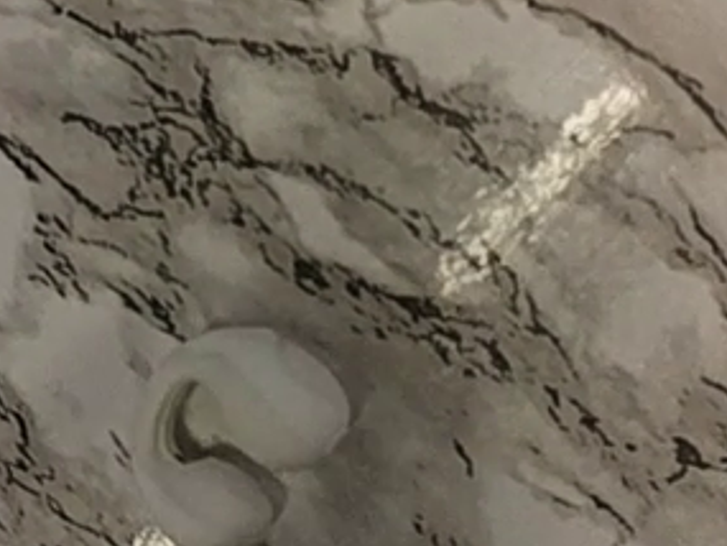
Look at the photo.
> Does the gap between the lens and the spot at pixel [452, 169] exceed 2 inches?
Yes.
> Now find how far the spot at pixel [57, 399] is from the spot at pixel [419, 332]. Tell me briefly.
~1.9 inches
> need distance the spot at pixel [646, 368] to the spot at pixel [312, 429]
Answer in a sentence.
It comes to 1.7 inches.
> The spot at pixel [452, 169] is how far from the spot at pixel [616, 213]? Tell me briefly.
Best guess: 0.9 inches.
